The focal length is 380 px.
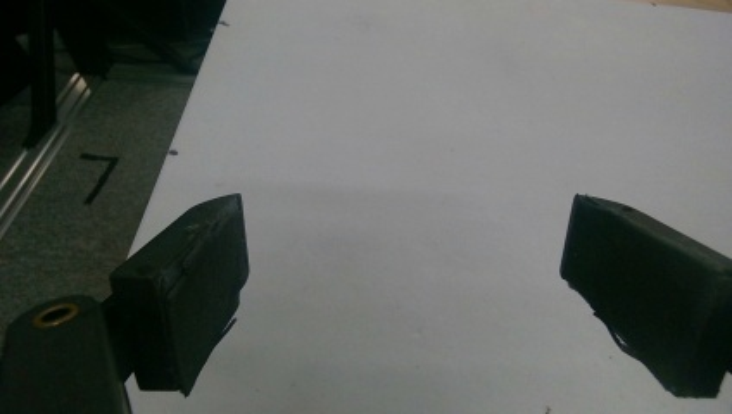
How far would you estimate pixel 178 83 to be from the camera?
1025mm

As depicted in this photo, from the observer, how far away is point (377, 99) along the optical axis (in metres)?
0.223

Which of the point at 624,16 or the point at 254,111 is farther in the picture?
the point at 624,16

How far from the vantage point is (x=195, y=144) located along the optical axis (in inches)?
7.09

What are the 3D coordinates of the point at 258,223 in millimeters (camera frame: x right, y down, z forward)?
(-46, 7, 158)

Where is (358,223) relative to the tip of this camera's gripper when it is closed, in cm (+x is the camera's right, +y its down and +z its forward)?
(-1.3, 0.5, 5.3)

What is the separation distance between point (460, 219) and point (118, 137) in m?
0.959

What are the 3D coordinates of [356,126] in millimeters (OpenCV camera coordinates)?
(-5, -44, 205)

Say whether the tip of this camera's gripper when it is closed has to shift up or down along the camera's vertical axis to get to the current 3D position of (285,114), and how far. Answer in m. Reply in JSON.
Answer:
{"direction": "up", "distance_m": 0.052}

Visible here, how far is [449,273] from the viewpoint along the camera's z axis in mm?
155

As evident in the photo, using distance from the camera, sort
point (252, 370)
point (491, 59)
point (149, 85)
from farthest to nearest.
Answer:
point (149, 85) → point (491, 59) → point (252, 370)

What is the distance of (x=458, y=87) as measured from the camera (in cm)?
24.4

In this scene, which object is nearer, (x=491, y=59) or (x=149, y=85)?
(x=491, y=59)

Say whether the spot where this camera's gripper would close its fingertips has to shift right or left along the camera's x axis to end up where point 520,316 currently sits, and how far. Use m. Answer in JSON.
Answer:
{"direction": "right", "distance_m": 0.051}

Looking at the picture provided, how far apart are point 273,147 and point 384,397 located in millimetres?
123

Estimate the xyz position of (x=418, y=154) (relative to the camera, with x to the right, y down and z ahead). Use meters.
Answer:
(0.028, -0.028, 0.198)

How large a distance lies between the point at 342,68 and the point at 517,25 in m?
0.178

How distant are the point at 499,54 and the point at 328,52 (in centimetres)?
13.1

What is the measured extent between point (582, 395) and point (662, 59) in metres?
0.328

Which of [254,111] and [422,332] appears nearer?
[422,332]

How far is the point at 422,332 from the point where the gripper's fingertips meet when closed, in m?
0.053

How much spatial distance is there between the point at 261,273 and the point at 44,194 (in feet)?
2.906

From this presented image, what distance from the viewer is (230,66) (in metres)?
0.223

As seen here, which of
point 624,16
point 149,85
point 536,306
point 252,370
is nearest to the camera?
point 252,370

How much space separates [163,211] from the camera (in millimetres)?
155

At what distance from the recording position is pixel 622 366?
0.462ft

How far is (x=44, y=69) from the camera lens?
831 millimetres
